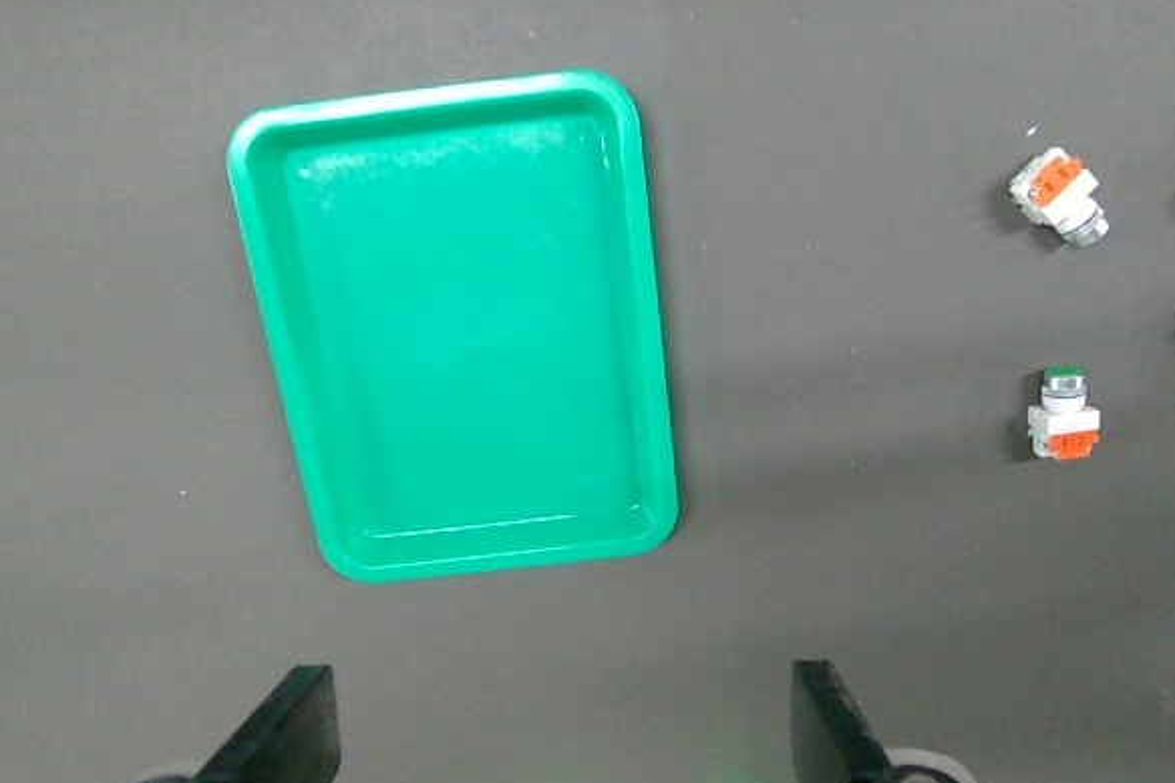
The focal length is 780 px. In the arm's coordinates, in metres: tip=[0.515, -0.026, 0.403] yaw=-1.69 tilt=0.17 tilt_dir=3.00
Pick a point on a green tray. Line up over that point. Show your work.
Green tray: at (471, 331)
Spot straight below the gripper: (602, 362)
Gap right in the picture ≈ -0.092 m
Gap up in the picture ≈ 0.024 m
Picture right, in the arm's axes = (cos(yaw), sin(yaw)) = (cos(-1.69), sin(-1.69)) = (-0.119, -0.993)
Picture up, in the arm's axes = (-sin(yaw), cos(yaw)) = (0.993, -0.119)
Move = gap right · picture right + gap up · picture up = -0.092 · (-0.119, -0.993) + 0.024 · (0.993, -0.119) = (0.035, 0.088) m
Target = tip + move = (0.515, -0.026) + (0.035, 0.088) = (0.550, 0.062) m
Distance to move = √(0.035² + 0.088²) = 0.095 m
Lined up before moving (within 0.02 m)? 0.095 ≥ 0.02, so no
